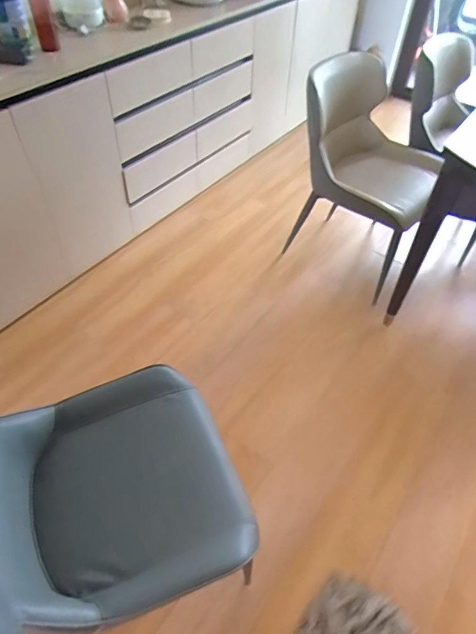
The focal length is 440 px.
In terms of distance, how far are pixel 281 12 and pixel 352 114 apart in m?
0.857

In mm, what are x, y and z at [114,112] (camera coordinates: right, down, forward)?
(-479, -795, 1718)

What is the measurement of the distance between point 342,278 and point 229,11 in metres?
1.288

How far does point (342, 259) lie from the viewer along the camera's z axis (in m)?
2.019

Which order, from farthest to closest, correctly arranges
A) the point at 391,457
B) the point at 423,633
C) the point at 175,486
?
1. the point at 391,457
2. the point at 423,633
3. the point at 175,486

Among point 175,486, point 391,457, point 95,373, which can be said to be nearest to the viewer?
point 175,486

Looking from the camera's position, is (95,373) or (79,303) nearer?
(95,373)

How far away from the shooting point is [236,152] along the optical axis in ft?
8.005

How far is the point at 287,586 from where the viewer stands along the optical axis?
1.174 metres

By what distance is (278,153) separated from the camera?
264.1 centimetres

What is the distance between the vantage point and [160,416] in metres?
1.009

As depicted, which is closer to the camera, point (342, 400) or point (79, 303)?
point (342, 400)

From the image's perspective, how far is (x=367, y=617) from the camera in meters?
1.104

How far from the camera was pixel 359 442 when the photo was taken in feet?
4.790

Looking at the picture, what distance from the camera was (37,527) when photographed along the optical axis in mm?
827

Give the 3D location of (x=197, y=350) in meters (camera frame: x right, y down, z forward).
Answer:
(-0.155, 0.129, 1.679)

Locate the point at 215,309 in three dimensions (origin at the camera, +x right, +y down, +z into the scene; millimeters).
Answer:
(-91, -32, 1798)

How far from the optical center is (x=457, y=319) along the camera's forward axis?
1.796 meters

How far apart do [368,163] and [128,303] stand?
3.589ft

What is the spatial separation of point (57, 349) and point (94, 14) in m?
1.239

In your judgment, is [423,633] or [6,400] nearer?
[423,633]

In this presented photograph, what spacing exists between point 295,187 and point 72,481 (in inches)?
77.35

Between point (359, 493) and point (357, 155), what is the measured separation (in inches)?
49.11
